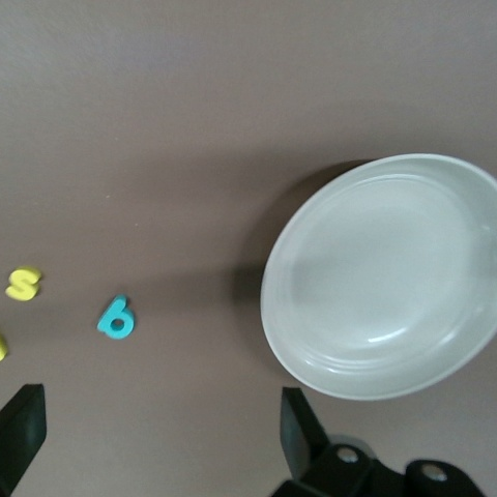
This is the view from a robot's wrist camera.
| fingertip move to the beige plate located at (x=391, y=274) | Right: 168 millimeters, up: 23 millimeters, forward: 151 millimeters. |
